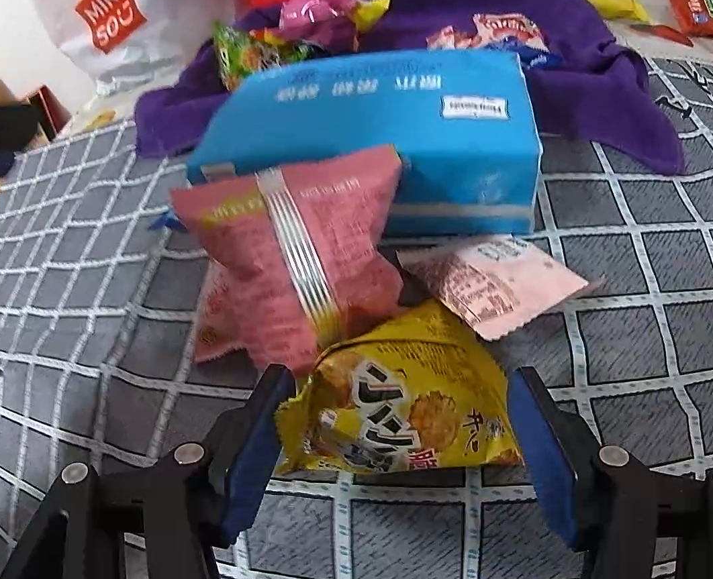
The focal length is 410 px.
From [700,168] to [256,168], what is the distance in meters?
0.246

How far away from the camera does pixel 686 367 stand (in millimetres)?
127

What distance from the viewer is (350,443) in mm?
112

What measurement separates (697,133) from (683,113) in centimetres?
2.4

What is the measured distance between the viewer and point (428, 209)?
0.572 feet

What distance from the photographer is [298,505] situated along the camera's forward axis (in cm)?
13.1

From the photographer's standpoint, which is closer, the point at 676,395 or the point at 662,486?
the point at 662,486

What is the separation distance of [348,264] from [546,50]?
0.843 ft

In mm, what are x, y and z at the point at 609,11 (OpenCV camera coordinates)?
(248, -280, 289)

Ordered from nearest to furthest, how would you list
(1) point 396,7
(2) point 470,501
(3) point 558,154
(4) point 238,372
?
1. (2) point 470,501
2. (4) point 238,372
3. (3) point 558,154
4. (1) point 396,7

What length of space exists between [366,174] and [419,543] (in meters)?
0.128

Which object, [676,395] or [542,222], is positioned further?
[542,222]

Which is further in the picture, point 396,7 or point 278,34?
point 396,7

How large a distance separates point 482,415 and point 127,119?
39.9cm

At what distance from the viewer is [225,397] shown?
167 mm

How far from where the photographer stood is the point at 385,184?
0.463ft

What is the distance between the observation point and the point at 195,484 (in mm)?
73

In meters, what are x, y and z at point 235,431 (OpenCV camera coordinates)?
(-0.027, 0.032, 0.086)

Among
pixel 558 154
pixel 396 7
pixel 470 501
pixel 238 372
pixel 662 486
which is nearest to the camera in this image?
pixel 662 486

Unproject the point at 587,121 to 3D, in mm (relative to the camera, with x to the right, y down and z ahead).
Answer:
(131, -96, 197)

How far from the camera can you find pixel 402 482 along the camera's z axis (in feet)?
0.416

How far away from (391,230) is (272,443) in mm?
122

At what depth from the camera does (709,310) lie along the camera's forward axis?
136 mm
